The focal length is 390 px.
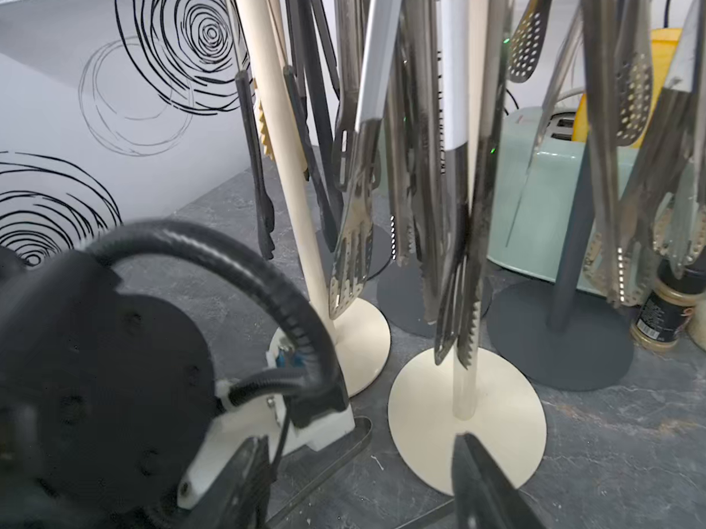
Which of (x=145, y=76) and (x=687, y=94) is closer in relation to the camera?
(x=687, y=94)

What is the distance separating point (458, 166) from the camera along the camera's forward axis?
153 millimetres

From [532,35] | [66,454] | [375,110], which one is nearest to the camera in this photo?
[66,454]

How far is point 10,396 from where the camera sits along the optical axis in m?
0.097

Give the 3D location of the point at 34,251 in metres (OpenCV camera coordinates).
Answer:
(-0.526, -0.023, 0.647)

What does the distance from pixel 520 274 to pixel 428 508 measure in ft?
0.869

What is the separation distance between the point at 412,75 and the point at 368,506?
30.6 centimetres

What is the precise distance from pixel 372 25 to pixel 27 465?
16.4 cm

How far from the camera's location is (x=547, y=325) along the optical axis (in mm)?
414

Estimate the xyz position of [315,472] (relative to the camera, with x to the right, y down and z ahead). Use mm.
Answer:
(-32, 168, 350)

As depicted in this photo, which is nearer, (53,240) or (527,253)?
(527,253)

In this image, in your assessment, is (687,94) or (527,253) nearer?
(687,94)

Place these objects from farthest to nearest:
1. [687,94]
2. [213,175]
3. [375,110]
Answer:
[213,175], [687,94], [375,110]

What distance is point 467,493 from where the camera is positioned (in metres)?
0.086

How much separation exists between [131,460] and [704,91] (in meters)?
0.276

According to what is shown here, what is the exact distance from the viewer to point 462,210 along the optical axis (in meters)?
0.166

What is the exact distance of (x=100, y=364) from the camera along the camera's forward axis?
112 mm

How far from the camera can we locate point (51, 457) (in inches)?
3.90

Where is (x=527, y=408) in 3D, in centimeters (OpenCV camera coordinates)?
(16.0, 12.1, 35.7)

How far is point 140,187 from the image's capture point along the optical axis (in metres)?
0.743

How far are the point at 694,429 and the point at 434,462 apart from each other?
21.9cm

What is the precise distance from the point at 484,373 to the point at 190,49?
2.467ft

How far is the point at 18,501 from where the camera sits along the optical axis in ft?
0.368
